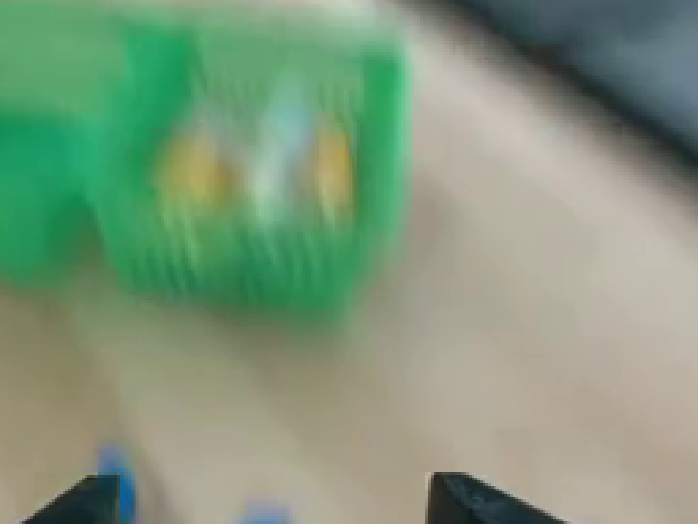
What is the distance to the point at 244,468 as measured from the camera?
0.289 m

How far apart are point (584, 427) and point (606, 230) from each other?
12.6 centimetres

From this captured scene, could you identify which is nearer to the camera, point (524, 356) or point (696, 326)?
point (524, 356)

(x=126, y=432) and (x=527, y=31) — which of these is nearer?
(x=126, y=432)

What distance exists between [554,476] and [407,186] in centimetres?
17.0

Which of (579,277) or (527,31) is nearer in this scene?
(579,277)

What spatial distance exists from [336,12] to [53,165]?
234 millimetres

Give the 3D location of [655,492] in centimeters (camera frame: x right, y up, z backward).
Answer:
(10.1, -7.8, -31.0)

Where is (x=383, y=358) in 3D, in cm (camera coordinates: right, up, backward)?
(1.2, -3.7, -34.1)

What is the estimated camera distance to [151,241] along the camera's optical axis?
0.318 m

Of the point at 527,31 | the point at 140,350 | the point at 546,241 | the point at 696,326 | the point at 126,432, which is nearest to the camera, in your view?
the point at 126,432

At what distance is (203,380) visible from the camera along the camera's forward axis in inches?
12.48

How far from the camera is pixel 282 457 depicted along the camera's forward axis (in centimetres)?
29.6

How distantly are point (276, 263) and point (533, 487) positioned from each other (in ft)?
0.380

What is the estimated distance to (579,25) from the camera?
2.695 meters

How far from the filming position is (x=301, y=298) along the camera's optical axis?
1.090 ft

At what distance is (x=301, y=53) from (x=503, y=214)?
118mm

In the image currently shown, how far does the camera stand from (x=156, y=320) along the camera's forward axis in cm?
33.7

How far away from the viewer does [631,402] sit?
34.3 centimetres

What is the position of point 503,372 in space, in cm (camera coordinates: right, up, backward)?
(5.6, -4.2, -34.4)

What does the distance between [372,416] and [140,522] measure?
9.3 centimetres

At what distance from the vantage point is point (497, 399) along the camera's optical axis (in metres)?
0.333

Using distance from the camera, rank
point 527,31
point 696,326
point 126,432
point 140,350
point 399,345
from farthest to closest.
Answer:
1. point 527,31
2. point 696,326
3. point 399,345
4. point 140,350
5. point 126,432
